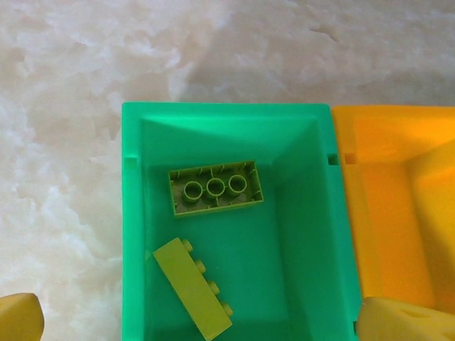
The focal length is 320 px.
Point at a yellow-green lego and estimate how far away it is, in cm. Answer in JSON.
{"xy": [210, 313], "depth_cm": 19.3}
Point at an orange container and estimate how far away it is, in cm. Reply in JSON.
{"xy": [400, 151], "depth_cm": 24.3}
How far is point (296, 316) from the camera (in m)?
0.216
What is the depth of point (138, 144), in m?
0.165
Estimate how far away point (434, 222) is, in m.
0.246
